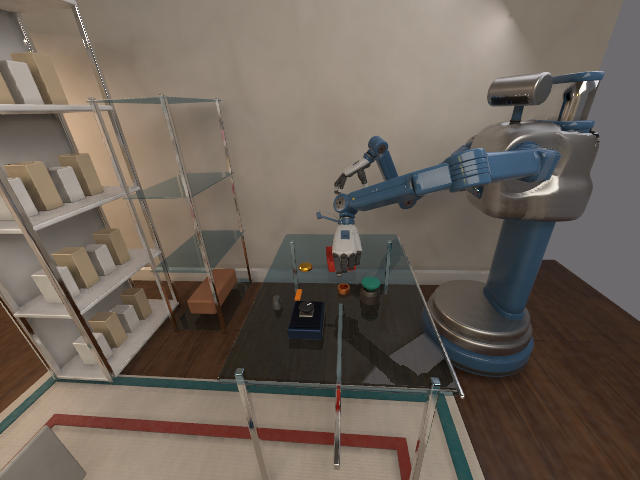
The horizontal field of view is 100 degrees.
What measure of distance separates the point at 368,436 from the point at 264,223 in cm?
161.2

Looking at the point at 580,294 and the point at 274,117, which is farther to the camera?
the point at 580,294

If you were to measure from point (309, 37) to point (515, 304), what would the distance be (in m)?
1.978

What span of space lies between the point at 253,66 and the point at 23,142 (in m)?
1.344

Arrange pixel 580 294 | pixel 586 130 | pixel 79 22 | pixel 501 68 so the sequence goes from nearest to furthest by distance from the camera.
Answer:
pixel 586 130
pixel 79 22
pixel 501 68
pixel 580 294

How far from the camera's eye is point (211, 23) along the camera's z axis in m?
1.678

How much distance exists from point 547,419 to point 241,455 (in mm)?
1469

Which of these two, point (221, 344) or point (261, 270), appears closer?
point (221, 344)

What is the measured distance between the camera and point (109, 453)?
1.239m

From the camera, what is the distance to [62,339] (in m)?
1.632

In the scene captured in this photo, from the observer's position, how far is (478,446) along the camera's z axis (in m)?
1.218

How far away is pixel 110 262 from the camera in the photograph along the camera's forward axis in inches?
66.53

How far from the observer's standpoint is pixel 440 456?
117.4 centimetres

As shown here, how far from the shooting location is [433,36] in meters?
1.612

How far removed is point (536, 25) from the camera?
5.085 ft

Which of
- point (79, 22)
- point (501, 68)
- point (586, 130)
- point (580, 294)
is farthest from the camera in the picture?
point (580, 294)

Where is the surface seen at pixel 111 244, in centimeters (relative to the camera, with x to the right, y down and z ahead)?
(-132.8, 2.9, 171.0)

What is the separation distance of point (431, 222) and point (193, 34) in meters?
2.097

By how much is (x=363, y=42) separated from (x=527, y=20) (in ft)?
3.060

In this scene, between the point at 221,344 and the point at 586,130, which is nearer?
the point at 586,130

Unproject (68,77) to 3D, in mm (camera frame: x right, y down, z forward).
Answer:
(-1767, -1142, 1887)

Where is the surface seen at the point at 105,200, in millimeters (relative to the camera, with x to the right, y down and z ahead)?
(-1206, -222, 1509)

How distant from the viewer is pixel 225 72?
1.790 meters
